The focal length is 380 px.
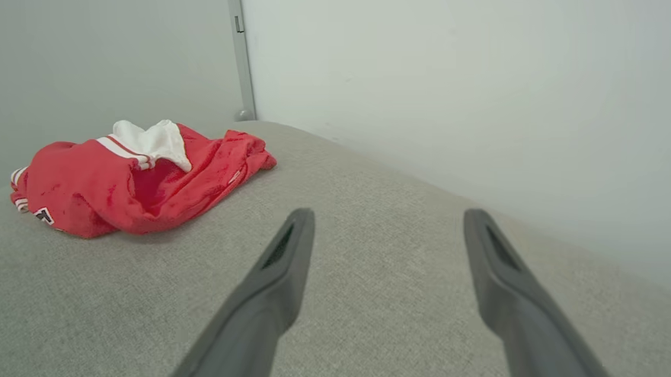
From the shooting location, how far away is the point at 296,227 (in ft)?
0.326

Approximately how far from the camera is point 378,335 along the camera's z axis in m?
0.257

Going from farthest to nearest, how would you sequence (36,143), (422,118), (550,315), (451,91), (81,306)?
1. (36,143)
2. (422,118)
3. (451,91)
4. (81,306)
5. (550,315)

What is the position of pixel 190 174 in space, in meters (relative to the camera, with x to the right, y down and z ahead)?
(-0.155, -0.016, 0.422)

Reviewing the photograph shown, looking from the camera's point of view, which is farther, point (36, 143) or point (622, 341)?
point (36, 143)

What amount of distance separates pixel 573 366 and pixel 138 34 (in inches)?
36.12

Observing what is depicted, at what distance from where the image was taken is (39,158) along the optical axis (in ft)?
1.355

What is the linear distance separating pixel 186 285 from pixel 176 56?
2.297ft

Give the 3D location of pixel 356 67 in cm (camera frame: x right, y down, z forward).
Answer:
(4.2, -23.2, 71.6)

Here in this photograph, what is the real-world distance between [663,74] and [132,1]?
2.902ft

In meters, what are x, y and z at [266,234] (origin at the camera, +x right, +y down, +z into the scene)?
(-0.064, 0.043, 0.358)

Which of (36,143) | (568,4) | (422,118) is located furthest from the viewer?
(36,143)

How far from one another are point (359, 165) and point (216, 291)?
271 millimetres

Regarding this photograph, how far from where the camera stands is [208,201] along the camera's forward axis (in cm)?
39.8

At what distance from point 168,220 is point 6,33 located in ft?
1.942

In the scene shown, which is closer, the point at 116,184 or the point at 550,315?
the point at 550,315

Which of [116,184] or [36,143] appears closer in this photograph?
[116,184]

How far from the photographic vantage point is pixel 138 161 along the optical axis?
1.275 ft

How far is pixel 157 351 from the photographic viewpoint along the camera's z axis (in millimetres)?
256

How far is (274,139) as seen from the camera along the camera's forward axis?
0.581 m

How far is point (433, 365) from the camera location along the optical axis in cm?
23.6

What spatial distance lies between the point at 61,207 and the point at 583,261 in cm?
49.0

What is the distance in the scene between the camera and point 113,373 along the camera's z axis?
0.246 meters
